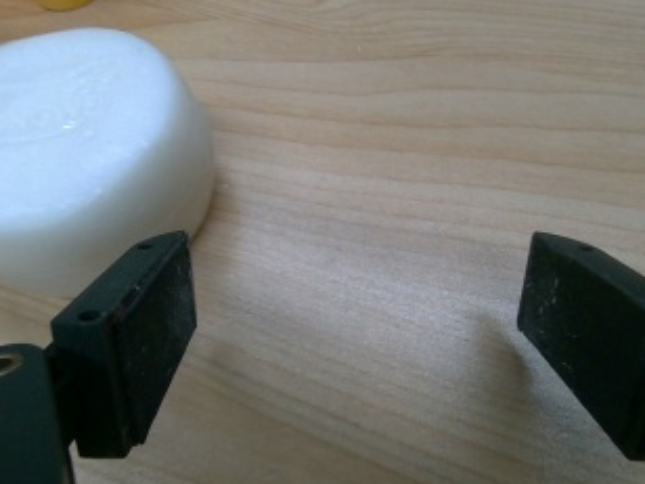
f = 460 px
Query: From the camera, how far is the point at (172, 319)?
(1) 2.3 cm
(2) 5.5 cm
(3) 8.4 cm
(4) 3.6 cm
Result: 3
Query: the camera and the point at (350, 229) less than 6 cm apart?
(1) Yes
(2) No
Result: 2
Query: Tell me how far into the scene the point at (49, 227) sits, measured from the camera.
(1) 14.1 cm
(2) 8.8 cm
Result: 2
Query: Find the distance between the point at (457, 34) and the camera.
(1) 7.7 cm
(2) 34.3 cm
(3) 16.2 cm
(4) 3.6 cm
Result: 3
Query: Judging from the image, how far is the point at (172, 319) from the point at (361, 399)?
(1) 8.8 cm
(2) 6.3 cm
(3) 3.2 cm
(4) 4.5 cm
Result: 4
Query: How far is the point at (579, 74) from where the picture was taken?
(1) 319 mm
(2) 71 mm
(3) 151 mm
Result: 3
